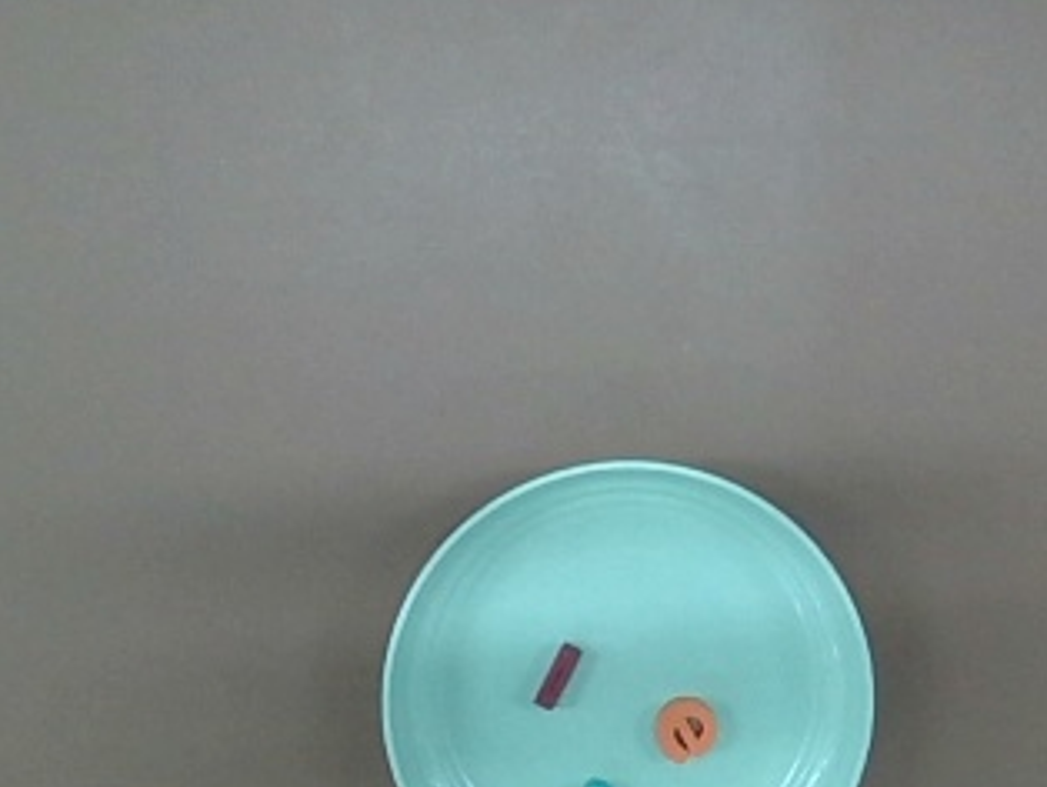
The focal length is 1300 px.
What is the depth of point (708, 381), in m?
0.537
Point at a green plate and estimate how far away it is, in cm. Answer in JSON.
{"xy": [688, 588], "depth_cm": 53.5}
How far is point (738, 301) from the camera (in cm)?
53.6
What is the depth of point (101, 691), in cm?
53.4
